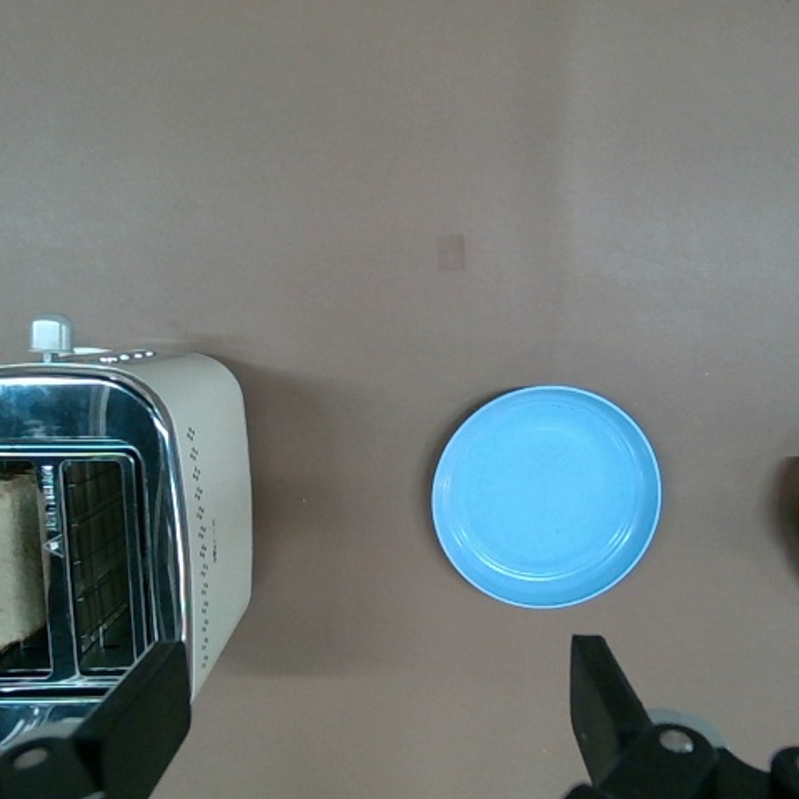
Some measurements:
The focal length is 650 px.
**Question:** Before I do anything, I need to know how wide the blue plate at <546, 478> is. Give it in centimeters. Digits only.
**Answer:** 19.7

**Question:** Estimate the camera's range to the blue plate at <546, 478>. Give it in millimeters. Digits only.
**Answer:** 568

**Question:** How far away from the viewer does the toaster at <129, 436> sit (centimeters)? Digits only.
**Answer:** 37.7

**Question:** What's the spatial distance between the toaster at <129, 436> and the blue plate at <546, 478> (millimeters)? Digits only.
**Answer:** 343

